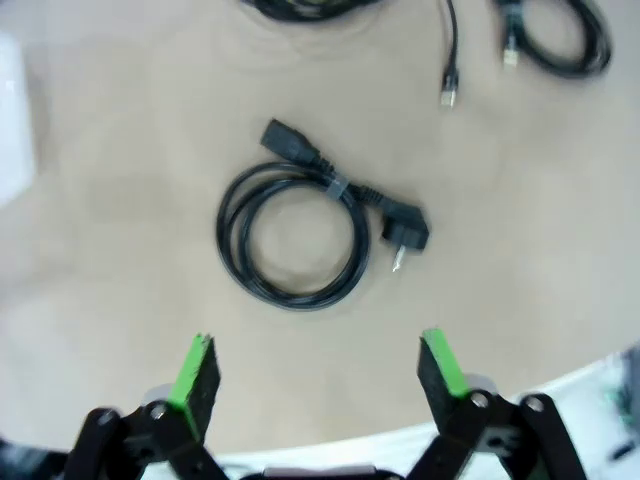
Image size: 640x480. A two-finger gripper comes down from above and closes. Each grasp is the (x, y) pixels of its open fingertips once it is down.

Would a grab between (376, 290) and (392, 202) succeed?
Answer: No

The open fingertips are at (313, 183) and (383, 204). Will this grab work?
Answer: No

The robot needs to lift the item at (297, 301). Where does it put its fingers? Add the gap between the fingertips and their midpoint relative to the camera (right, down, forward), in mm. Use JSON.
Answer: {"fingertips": [[338, 241], [427, 254]], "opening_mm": 76, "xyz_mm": [55, 0, 295]}

